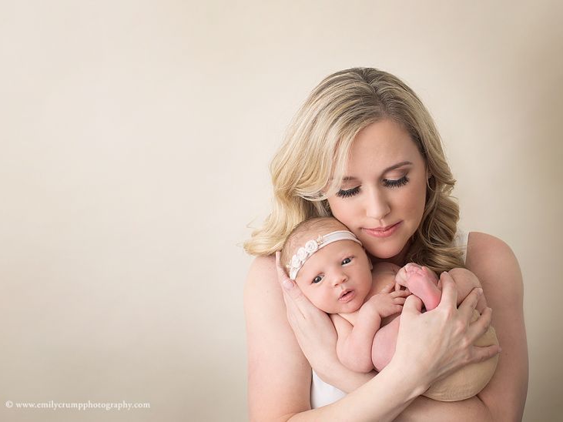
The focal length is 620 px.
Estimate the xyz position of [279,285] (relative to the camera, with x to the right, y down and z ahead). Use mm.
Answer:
(-9, 305, 2531)

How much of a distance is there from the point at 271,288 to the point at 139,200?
1329 millimetres

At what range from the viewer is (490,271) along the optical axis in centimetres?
262

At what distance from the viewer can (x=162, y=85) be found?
3.43 metres

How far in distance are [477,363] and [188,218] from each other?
1.91 metres

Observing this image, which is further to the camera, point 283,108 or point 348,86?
point 283,108

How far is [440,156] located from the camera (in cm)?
258

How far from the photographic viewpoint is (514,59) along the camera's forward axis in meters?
3.29

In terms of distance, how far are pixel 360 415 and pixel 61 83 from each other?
96.4 inches

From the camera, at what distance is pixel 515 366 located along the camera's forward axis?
2396mm

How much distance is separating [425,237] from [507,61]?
46.2 inches

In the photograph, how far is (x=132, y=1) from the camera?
11.1ft

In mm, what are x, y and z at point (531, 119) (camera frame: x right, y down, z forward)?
(1334, -488, 3305)

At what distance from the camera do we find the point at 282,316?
8.13 feet

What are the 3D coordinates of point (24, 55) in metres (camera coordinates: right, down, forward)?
(-1.42, -0.86, 3.40)

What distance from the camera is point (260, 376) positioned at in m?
2.40

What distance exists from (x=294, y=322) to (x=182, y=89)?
1.65 meters

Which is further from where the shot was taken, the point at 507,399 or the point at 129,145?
the point at 129,145

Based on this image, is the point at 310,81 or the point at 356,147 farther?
the point at 310,81

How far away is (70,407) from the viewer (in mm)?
3699

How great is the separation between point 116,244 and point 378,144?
6.14 ft
